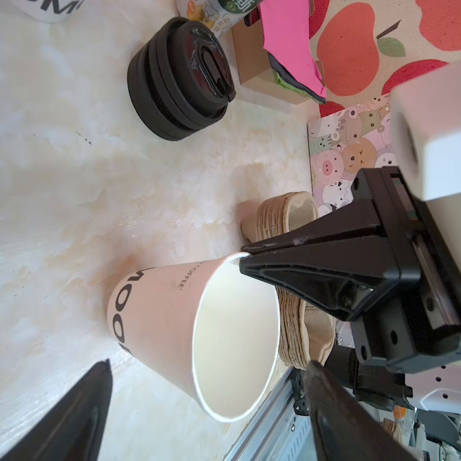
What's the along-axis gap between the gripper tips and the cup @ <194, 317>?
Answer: About 1.3 in along the axis.
